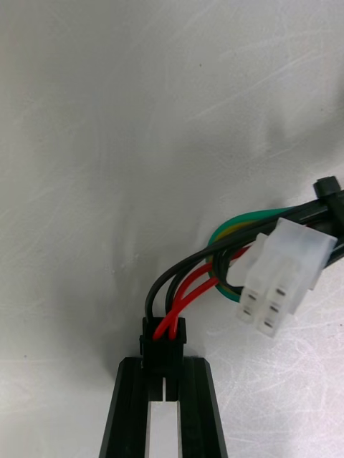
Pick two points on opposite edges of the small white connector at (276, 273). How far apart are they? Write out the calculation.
Real span ≈ 1.2 cm
Edges: (246, 258), (307, 289)
Span in the image = √((307 - 246)² + (289 - 258)²) = 68 px
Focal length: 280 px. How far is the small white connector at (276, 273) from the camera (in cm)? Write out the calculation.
Distance from the camera = focal length · real span / span in the image = 280 · 1.2 / 68 = 4.9 cm
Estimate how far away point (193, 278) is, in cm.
8.5
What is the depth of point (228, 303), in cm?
9.2
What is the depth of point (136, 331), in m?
0.095
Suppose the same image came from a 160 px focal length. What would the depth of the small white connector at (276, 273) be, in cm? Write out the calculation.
Distance from the camera = focal length · real span / span in the image = 160 · 1.2 / 68 = 2.8 cm
